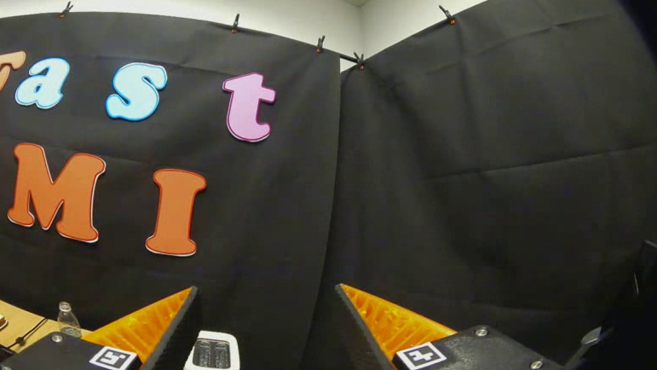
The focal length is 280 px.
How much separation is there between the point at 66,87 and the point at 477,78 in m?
1.356

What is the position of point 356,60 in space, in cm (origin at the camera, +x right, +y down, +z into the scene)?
(16.8, -67.1, 124.1)

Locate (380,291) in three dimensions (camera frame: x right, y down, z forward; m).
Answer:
(0.179, 0.370, 0.814)

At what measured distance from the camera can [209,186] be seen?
81.6 centimetres

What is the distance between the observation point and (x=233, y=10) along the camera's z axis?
166.3 centimetres

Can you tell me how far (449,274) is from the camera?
2.144ft

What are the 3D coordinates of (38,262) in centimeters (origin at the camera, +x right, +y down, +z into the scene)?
(-88.5, 28.7, 48.5)

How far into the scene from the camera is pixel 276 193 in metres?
0.915

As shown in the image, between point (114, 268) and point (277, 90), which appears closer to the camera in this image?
point (114, 268)

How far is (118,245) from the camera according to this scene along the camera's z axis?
65.0 centimetres

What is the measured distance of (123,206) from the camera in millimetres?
674

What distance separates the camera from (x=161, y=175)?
2.438ft

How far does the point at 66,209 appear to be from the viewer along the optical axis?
0.571m

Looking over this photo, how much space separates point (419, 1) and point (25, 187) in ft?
7.758

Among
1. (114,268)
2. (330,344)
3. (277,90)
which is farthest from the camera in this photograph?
(277,90)

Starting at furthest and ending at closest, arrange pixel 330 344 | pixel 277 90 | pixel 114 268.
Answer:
pixel 277 90 > pixel 330 344 > pixel 114 268

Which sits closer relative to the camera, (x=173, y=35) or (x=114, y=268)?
(x=114, y=268)

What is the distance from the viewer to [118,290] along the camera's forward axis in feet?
2.069

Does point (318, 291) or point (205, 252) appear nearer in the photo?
point (205, 252)

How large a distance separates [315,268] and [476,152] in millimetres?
670

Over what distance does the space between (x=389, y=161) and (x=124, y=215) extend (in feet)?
2.901

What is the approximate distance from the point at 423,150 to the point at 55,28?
5.163 ft

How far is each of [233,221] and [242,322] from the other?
41.0cm
